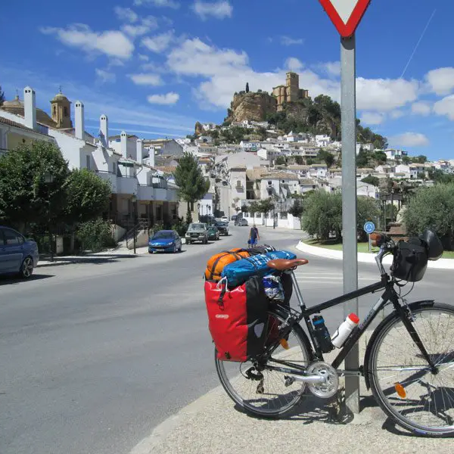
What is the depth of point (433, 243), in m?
3.727
